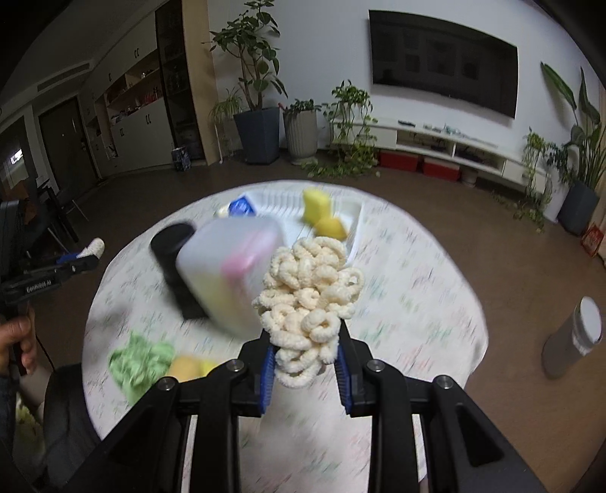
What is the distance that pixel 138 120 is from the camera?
210.1cm

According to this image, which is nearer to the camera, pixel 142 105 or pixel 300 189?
pixel 300 189

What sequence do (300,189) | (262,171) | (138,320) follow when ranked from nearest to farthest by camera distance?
(138,320) < (300,189) < (262,171)

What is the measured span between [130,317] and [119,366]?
153 millimetres

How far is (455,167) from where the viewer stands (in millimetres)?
1547

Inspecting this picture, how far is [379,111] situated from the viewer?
1640mm

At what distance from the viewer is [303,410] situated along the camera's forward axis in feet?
0.677

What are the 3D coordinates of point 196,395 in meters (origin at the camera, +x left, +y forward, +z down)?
(0.037, 0.064, 0.045)

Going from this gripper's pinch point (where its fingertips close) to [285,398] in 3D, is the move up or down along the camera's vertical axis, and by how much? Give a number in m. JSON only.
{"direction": "down", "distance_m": 0.107}

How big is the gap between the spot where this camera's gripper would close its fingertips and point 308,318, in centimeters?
3.8

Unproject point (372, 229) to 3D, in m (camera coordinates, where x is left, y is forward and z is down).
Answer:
(-0.129, 0.420, -0.063)

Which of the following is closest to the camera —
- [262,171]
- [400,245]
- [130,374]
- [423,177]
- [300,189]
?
[130,374]

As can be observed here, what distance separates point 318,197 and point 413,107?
189.2 cm

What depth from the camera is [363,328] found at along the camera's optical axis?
0.274 meters

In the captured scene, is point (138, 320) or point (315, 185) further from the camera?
point (315, 185)

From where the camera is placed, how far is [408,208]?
4.399 feet

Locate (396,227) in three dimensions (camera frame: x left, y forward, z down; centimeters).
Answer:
(-18.0, 42.1, -6.9)

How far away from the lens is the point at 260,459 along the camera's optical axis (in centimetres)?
16.7

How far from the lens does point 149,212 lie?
165.7 cm

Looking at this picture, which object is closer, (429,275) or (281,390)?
(281,390)

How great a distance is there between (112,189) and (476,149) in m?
4.519

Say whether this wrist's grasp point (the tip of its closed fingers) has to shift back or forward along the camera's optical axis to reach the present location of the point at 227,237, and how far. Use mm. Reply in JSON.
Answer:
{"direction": "forward", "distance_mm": 95}

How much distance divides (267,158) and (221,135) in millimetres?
738

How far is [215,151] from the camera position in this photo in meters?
2.270

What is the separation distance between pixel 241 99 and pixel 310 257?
2394 millimetres

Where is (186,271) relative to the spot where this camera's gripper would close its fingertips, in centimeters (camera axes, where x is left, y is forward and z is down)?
(12.2, 9.1, -2.8)

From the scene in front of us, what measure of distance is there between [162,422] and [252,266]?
15.8 centimetres
